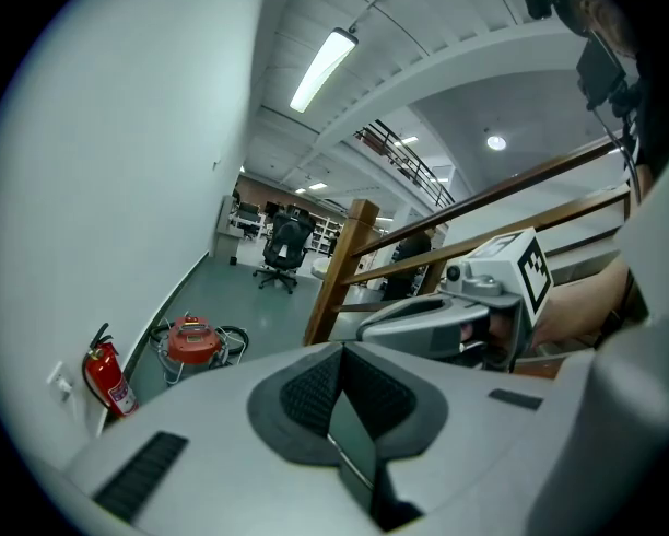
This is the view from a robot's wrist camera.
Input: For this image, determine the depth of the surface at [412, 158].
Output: Roughly 3.64m.
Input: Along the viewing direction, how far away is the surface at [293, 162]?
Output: I'd say 4.05m.
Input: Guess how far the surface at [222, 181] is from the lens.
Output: Depth: 1.87m.
